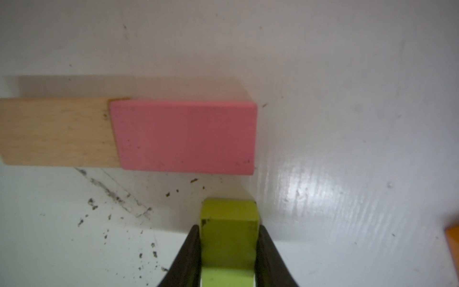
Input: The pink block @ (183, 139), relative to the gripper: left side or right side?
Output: The pink block @ (183, 139)? left.
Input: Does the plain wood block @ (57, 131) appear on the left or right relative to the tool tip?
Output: That's left.
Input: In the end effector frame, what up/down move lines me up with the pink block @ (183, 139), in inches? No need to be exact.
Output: I'd say 2 in up.
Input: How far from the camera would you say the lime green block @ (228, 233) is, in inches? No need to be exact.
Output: Roughly 3 in from the viewpoint.
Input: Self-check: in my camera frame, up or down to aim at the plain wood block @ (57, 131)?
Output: Up, in the image.
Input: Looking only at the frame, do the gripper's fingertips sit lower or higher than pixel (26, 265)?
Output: The gripper's fingertips are higher in the frame.
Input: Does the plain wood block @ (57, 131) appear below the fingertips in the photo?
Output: No.
